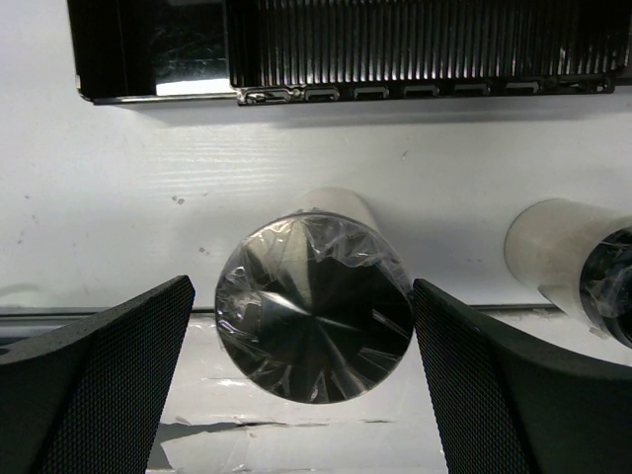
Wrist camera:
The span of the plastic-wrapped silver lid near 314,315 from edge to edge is six centimetres.
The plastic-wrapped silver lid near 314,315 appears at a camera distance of twelve centimetres.
